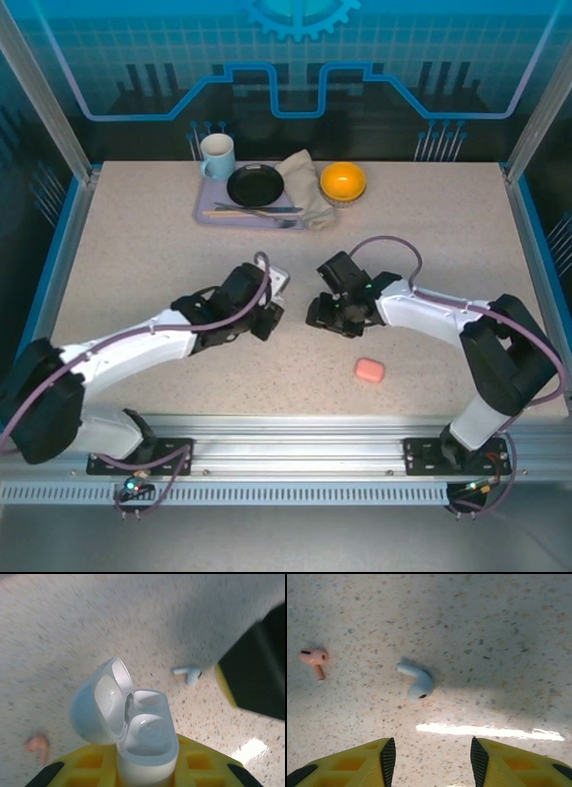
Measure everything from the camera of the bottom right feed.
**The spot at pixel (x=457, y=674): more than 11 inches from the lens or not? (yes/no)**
No

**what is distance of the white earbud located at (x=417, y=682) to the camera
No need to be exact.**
5 inches

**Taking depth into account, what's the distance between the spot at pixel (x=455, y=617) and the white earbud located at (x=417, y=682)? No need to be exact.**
2 inches

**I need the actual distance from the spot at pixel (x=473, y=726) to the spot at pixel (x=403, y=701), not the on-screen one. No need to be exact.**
2 inches

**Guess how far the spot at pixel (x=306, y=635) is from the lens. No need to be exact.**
6 inches

